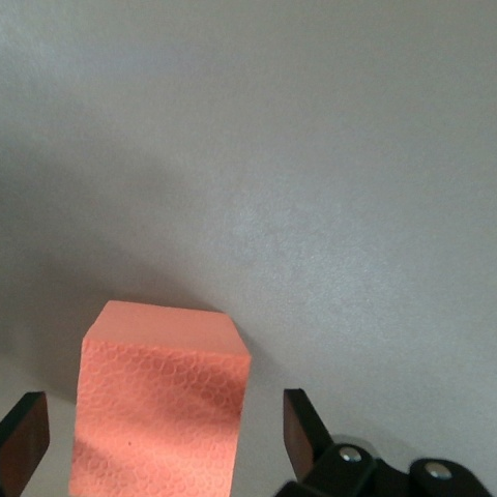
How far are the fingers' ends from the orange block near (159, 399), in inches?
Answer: 1.0 in
